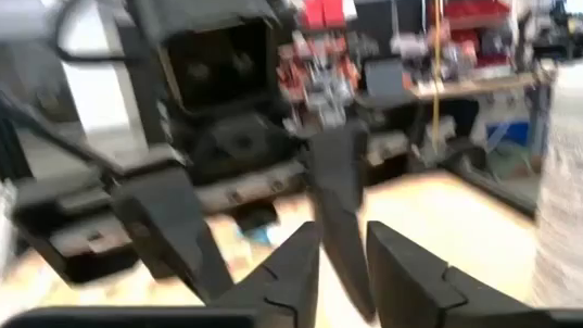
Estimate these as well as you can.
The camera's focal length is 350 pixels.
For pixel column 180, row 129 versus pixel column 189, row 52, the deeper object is pixel column 180, row 129.
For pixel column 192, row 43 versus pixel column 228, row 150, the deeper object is pixel column 228, row 150.
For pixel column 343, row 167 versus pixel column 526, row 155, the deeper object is pixel column 526, row 155.
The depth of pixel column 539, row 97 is 260.6 cm.
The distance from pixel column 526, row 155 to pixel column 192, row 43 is 311.2 cm.
